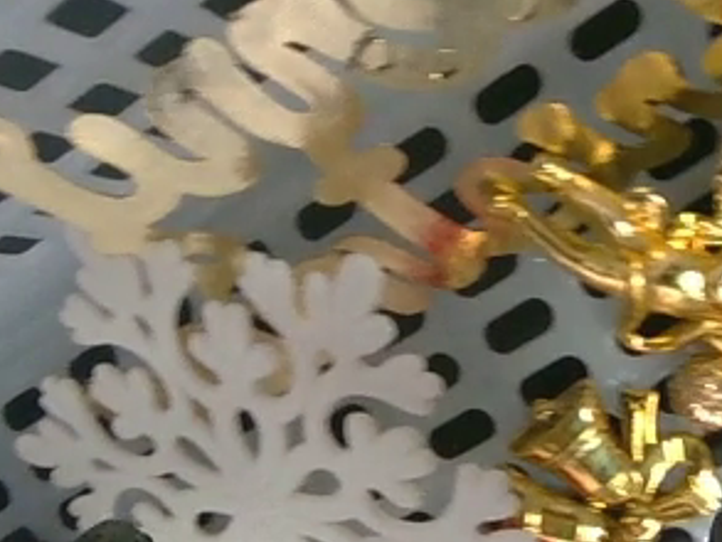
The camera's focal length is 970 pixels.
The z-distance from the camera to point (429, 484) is 0.124m.
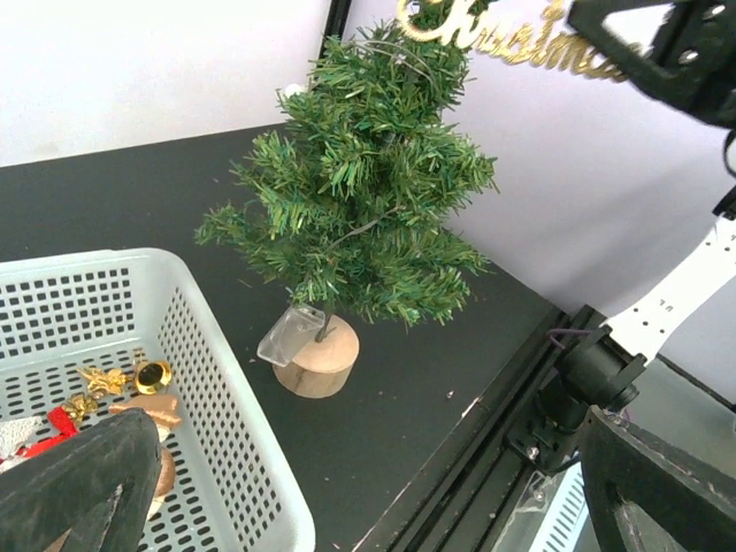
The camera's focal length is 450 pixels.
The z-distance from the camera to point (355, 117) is 0.328m.
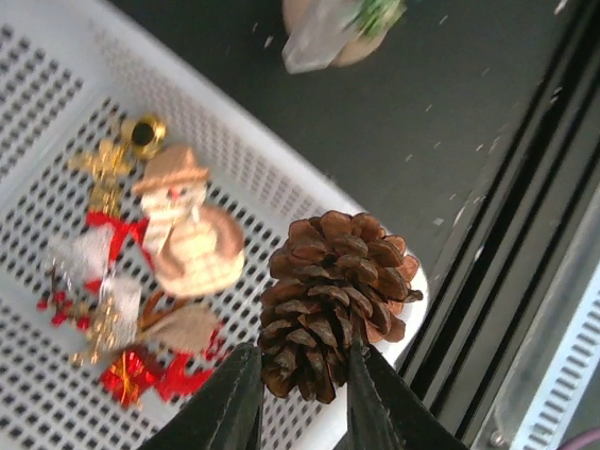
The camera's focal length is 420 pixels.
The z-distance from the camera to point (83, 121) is 0.358m.
